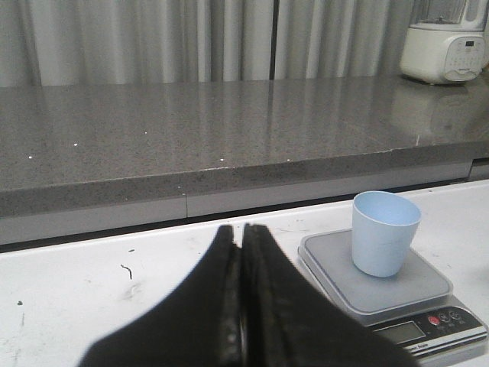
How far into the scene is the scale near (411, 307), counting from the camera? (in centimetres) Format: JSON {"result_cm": 42.2}
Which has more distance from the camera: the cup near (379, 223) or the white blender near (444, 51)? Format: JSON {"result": "white blender"}
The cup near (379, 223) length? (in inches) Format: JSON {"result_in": 4.0}
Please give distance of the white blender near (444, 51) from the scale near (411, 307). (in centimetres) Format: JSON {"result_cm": 95.3}
